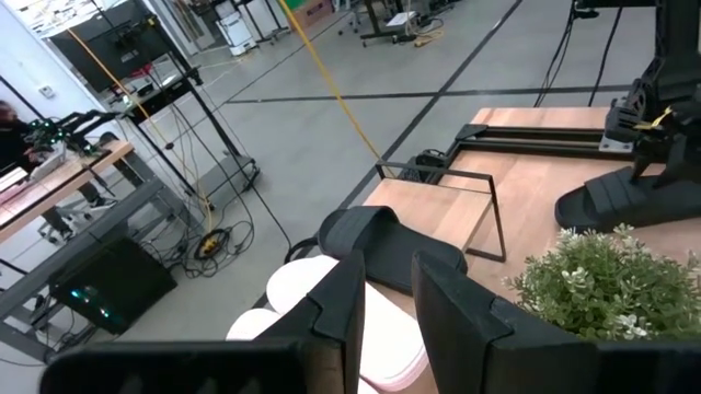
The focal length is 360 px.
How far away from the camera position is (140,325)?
7.240 feet

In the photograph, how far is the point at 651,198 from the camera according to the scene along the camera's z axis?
1.740 feet

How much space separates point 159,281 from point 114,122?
1.23 m

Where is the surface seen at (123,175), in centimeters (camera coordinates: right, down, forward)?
(-166.4, -18.1, 254.3)

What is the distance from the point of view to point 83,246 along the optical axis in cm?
214.8

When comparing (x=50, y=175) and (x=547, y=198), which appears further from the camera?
(x=50, y=175)

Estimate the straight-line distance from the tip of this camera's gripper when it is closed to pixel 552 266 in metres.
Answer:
0.30

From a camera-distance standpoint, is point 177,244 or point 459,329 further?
point 177,244

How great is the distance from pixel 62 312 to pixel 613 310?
3106mm

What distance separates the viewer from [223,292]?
7.018 ft

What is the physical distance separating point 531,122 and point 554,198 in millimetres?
262

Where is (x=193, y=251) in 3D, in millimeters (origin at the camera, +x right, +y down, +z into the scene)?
(-1176, 372, 2597)

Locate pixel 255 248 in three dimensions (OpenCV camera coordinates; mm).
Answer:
(-641, 318, 2331)

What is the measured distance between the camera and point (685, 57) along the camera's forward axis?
16.74 inches

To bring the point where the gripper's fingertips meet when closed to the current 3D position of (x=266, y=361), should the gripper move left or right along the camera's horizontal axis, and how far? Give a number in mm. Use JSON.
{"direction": "left", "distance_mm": 19}

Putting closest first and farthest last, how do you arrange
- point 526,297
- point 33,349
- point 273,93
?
point 526,297, point 33,349, point 273,93

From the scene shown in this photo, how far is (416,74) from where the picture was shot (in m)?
3.32

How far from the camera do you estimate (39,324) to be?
2272mm

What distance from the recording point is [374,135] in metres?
2.78

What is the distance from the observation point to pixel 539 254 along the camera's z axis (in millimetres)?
572

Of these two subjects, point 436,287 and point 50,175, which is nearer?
point 436,287

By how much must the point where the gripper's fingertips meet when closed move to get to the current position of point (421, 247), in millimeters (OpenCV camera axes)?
(80, 44, 363)

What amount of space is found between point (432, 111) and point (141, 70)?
2.07 m

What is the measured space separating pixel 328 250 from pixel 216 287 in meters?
1.95

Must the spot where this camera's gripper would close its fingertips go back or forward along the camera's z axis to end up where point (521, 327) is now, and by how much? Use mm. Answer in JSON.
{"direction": "back", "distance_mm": 49}

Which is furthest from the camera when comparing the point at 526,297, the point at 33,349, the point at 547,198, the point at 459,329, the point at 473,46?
the point at 473,46

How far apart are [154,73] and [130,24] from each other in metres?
0.34
